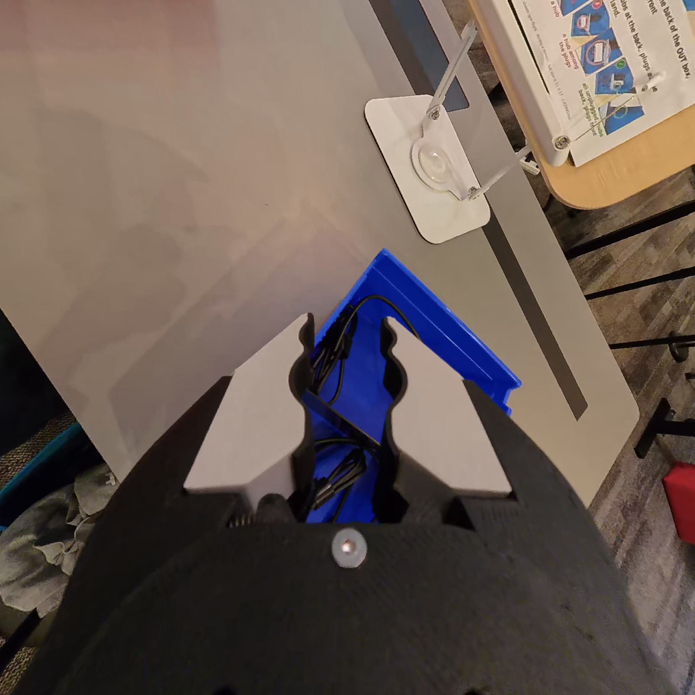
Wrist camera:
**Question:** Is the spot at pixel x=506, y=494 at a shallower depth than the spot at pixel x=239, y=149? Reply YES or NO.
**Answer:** YES

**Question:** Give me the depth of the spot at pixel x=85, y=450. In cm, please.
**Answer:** 60.7 cm

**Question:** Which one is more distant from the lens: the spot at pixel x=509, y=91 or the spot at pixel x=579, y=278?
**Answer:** the spot at pixel x=579, y=278

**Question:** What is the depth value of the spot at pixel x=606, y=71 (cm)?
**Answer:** 27.3 cm

